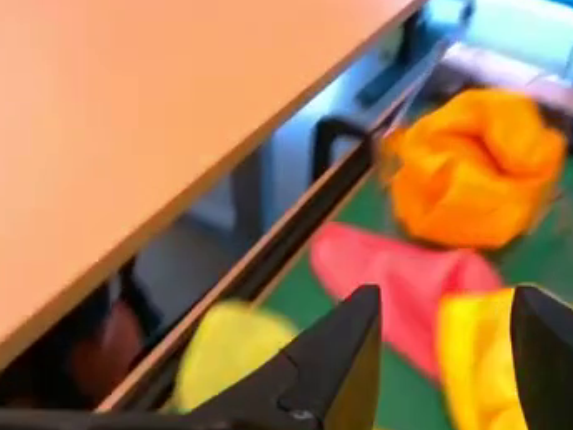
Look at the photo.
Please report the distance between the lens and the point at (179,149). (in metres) 0.577m
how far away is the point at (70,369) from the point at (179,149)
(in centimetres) 51.5cm
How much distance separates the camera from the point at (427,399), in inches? 15.7in
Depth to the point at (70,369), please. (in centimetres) 91.8cm
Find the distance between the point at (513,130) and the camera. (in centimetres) 49.0cm
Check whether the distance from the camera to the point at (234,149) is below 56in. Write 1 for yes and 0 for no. 1
